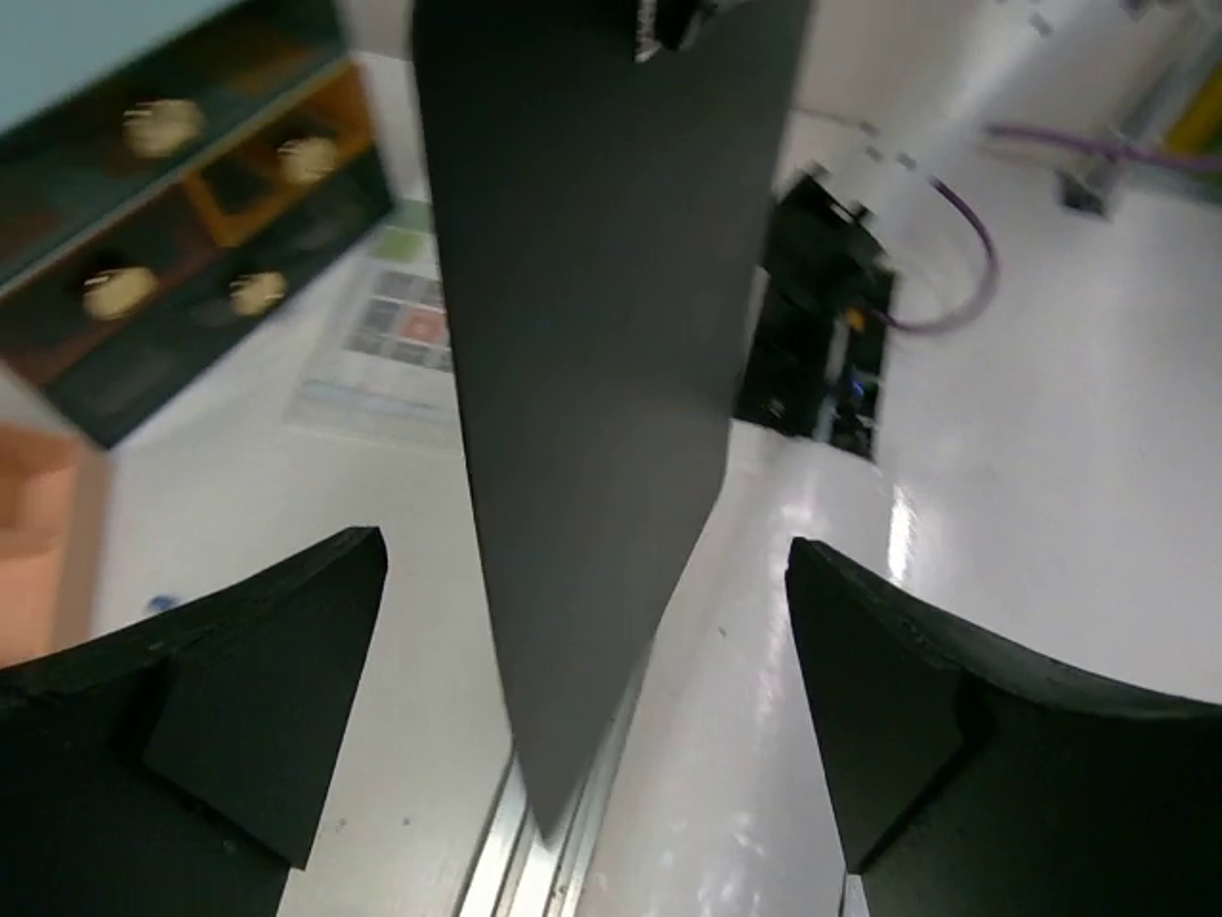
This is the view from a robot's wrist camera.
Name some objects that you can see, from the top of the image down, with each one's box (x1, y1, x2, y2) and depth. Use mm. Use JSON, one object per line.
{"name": "purple cable", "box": [985, 122, 1222, 174], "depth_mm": 724}
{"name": "wooden drawer cabinet", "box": [46, 151, 390, 447], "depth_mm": 564}
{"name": "purple cable", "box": [873, 178, 1001, 334], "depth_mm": 667}
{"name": "wooden drawer cabinet", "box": [0, 189, 216, 386], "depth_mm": 486}

